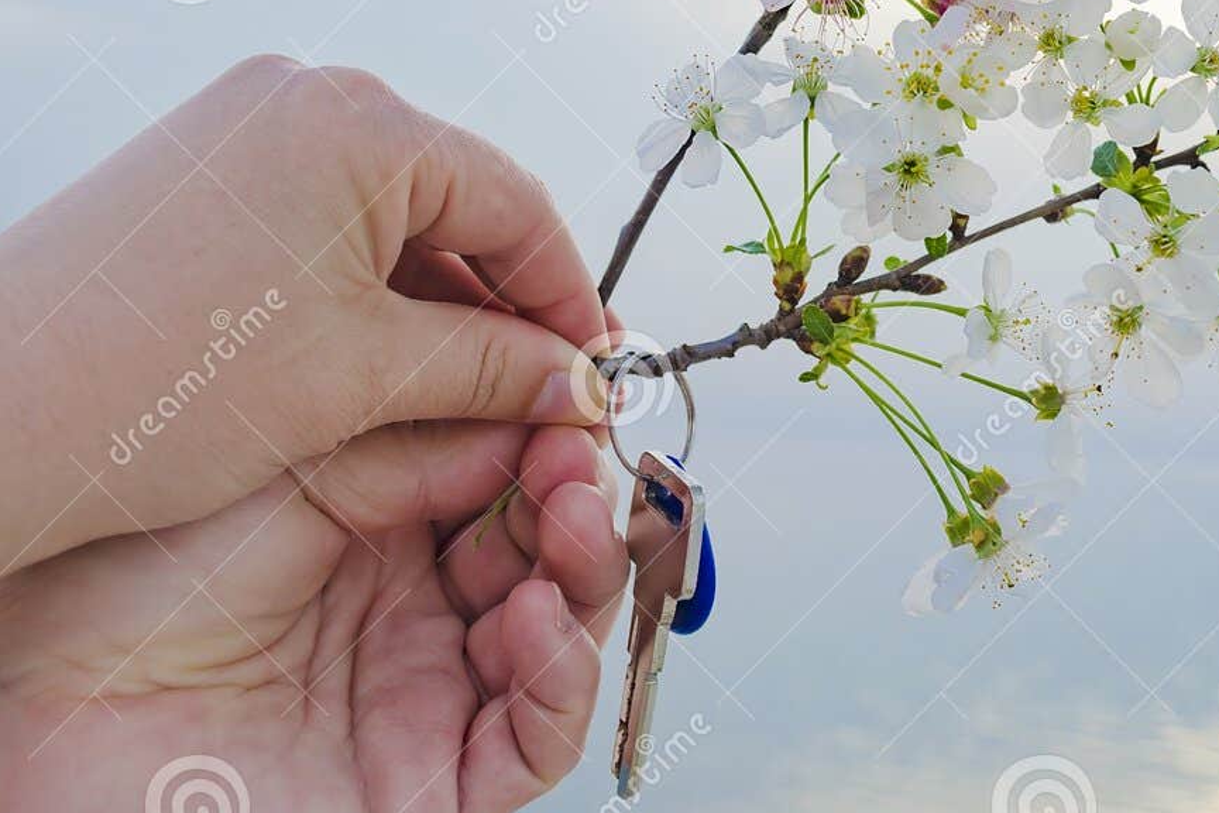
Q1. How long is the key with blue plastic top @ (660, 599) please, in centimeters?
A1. 6 centimeters

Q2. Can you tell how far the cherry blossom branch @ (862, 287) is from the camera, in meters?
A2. 0.28 meters

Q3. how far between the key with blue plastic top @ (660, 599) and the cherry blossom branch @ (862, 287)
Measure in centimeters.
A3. 7 centimeters

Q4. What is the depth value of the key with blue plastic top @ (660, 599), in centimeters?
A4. 31 centimeters

